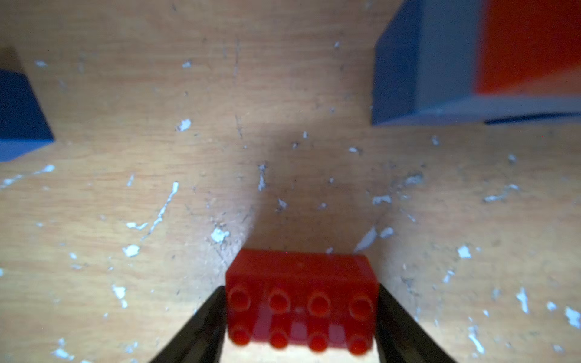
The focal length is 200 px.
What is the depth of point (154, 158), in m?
0.099
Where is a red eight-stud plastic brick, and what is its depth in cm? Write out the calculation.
Pixel: (303, 299)
Endpoints: (227, 297), (376, 306)
Apparent size = √((376 − 227)² + (306 − 297)²) = 149 px
Actual size ≈ 5.6 cm
Distance from the camera = focal length × actual size ÷ apparent size = 200 × 5.6 ÷ 149 = 7.5 cm
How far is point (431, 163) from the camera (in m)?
0.090
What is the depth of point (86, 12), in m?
0.091
